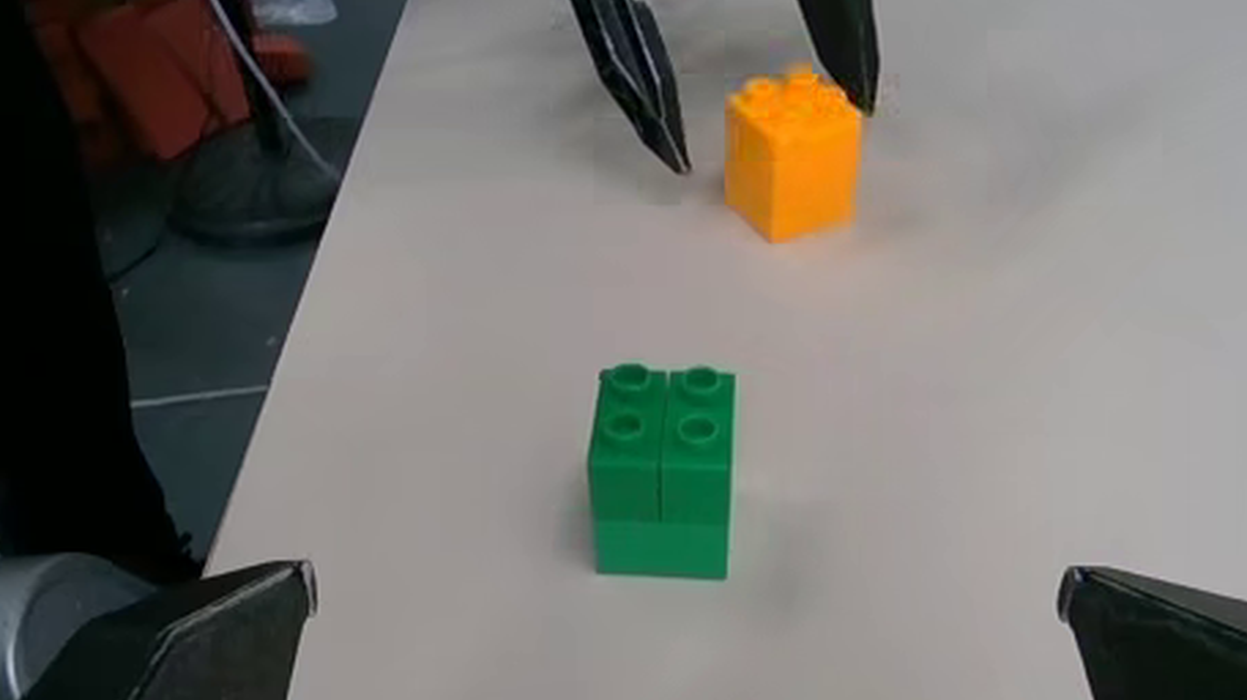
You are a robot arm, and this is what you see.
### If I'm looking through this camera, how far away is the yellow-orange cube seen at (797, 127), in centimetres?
~31.6 cm

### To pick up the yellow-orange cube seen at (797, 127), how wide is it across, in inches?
~1.6 in

